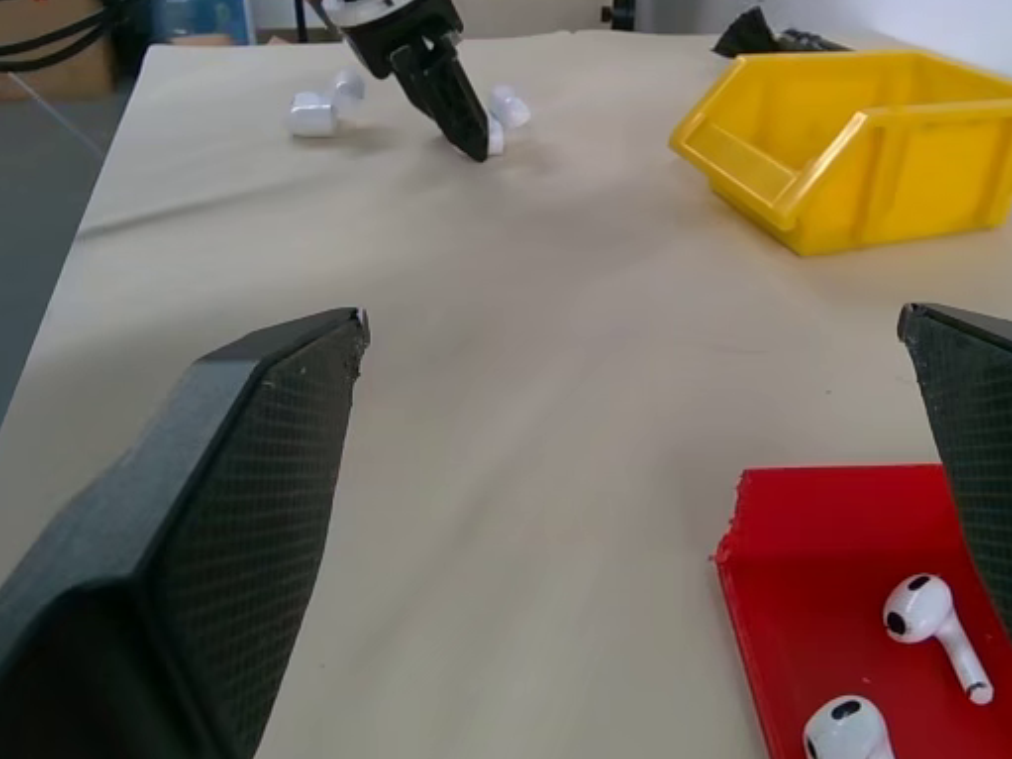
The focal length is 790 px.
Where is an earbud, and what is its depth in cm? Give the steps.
Location: (844, 732)
Endpoints: (807, 729), (886, 729)
Apparent size = 886 - 807 = 79 px
Physical size: about 1.8 cm
Distance = focal length * physical size / apparent size = 790 * 1.8 / 79 = 18.0 cm
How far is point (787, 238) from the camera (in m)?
0.440
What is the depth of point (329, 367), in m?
0.089
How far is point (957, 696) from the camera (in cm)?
20.1
